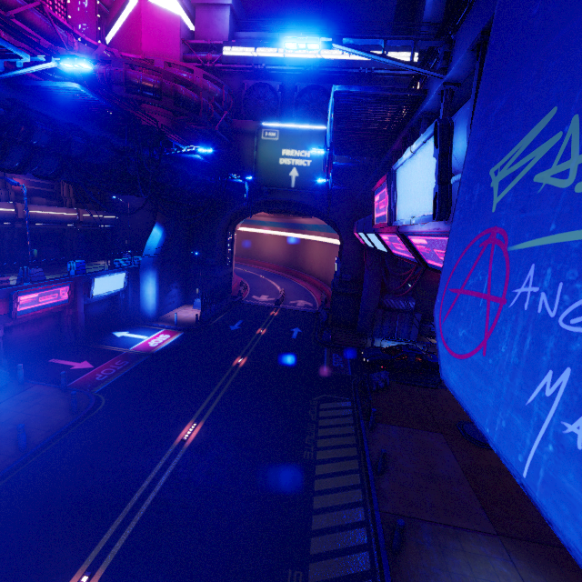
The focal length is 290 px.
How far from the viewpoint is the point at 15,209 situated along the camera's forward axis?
19938mm

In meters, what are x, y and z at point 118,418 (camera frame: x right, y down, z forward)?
(-7.98, 5.92, 13.48)

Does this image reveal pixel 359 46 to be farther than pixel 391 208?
Yes

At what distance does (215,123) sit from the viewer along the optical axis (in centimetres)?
2455

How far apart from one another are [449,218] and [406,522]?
10.2 m

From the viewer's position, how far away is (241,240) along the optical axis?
7062 cm

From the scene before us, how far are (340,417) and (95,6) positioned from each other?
35314 mm

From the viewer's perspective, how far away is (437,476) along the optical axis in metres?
11.8

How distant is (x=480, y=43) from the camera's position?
14.8ft

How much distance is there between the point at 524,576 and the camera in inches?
332

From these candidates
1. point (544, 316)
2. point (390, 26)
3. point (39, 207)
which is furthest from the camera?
point (390, 26)

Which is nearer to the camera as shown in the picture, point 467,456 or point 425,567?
point 425,567

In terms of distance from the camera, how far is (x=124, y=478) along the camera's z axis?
412 inches

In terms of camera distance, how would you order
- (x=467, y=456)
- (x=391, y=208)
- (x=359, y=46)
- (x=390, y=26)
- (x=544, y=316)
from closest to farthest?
(x=544, y=316)
(x=391, y=208)
(x=467, y=456)
(x=359, y=46)
(x=390, y=26)

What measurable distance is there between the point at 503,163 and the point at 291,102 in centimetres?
3205

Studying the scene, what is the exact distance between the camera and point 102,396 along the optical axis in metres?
14.9

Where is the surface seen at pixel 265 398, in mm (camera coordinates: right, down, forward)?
(-1391, 5994, 16188)

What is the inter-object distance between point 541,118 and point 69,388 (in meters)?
19.6

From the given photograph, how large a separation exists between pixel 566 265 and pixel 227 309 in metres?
31.0

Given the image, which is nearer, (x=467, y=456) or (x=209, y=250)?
(x=467, y=456)

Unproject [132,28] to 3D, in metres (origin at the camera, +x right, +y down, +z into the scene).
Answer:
(-14.16, -23.41, 25.97)

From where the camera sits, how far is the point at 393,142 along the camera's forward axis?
10.4 metres

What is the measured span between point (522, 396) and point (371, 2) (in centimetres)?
4589
